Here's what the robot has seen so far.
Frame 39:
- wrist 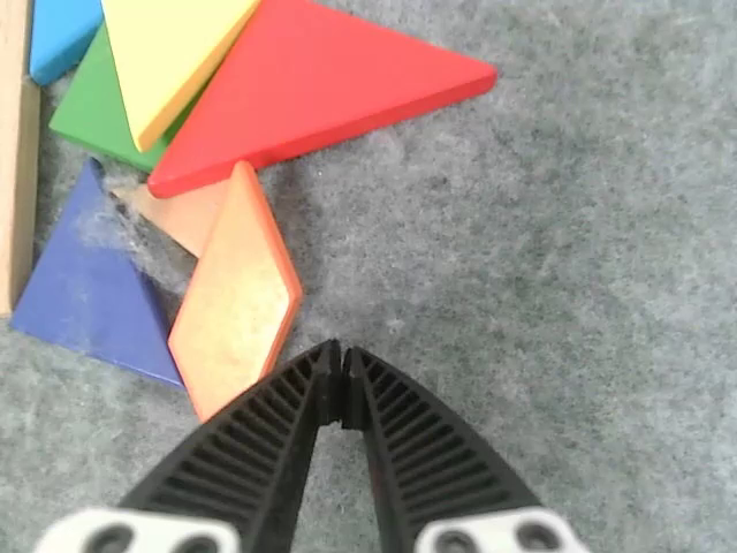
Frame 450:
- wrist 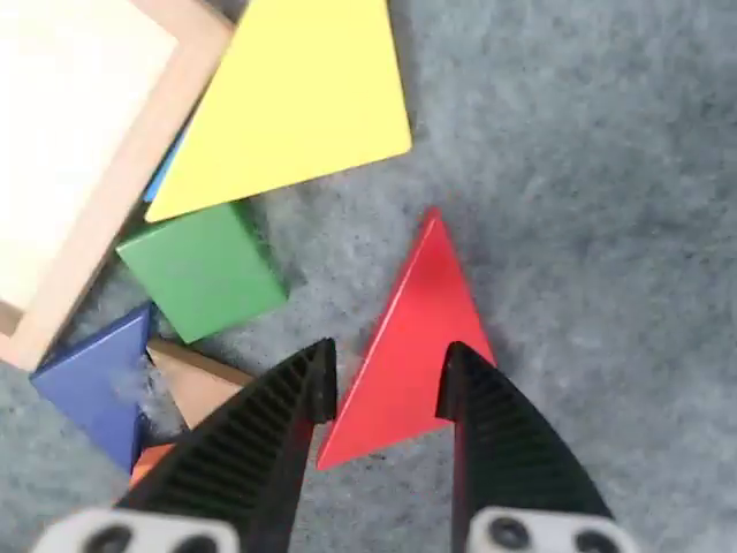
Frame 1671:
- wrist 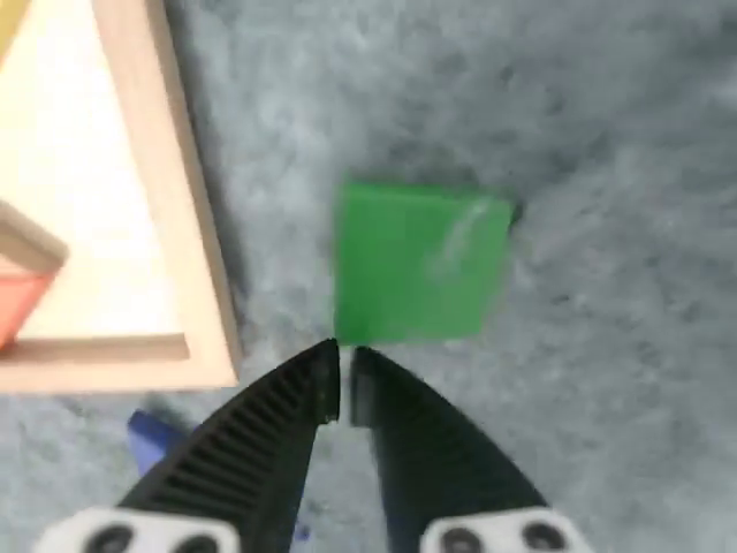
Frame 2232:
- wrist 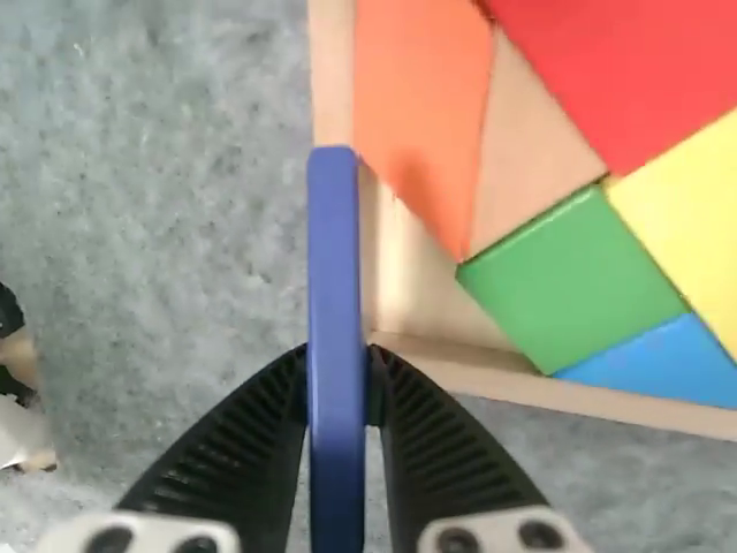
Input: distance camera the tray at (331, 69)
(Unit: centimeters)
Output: Close to 10.9 cm.
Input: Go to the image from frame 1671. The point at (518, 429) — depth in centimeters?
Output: I'd say 14.8 cm.
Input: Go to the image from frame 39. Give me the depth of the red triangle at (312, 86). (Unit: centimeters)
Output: Approximately 13.8 cm.
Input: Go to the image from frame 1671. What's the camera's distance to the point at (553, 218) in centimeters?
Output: Looks like 11.8 cm.
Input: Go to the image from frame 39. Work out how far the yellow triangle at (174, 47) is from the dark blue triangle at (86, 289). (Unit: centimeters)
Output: Straight line: 6.6 cm.
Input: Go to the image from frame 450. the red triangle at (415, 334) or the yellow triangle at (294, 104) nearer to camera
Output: The closer one is the yellow triangle.
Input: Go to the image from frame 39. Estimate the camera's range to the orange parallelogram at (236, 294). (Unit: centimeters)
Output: The orange parallelogram at (236, 294) sits about 12.5 cm away.
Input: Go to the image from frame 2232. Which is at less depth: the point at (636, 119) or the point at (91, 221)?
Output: It looks like the point at (636, 119) is nearer.
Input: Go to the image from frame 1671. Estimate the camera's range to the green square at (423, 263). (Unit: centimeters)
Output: That's 12.1 cm.
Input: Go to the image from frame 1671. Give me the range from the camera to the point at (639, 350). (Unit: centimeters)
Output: 13.4 cm or so.
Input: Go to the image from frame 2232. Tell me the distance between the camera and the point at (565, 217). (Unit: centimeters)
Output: I'd say 11.2 cm.
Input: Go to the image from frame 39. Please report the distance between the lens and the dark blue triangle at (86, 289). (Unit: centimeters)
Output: Maybe 13.3 cm.
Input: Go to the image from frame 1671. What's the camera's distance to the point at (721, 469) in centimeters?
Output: 15.3 cm, roughly.
